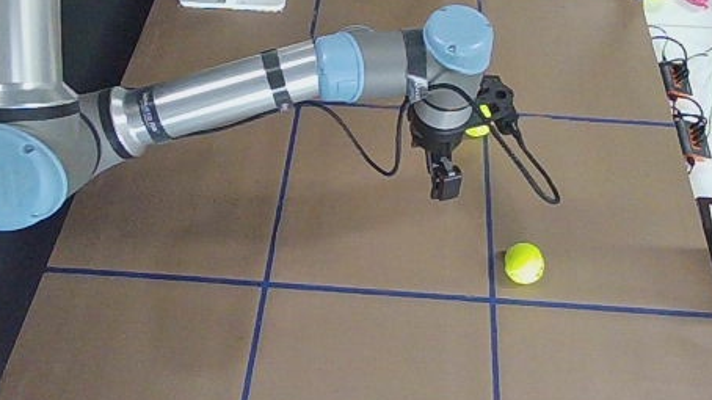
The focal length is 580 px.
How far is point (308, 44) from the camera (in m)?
0.75
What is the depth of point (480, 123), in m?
0.73
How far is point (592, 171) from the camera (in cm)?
115.5
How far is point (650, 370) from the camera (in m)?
0.94
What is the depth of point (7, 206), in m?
0.57
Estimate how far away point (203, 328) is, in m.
0.98
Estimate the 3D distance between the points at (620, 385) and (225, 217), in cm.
73.8
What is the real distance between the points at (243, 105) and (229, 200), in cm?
43.1
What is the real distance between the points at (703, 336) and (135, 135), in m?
0.95
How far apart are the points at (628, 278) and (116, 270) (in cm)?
91.1
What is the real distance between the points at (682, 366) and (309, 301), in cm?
62.3
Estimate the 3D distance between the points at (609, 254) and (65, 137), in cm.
90.4
